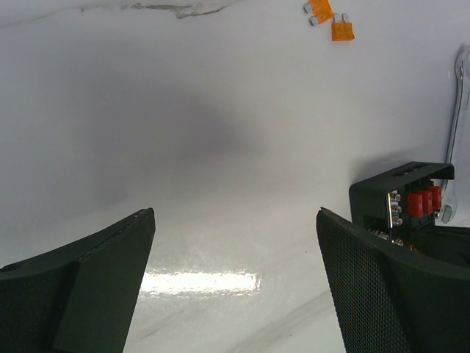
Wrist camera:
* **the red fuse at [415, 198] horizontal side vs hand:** Right
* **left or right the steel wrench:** Right
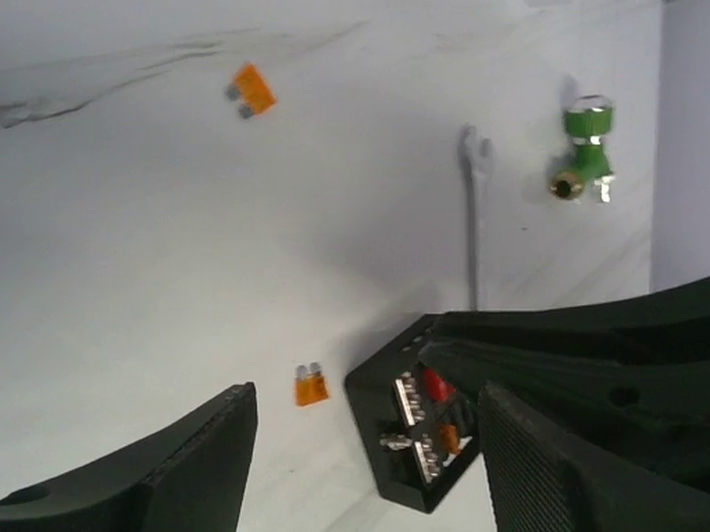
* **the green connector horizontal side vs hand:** Right
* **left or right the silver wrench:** Right
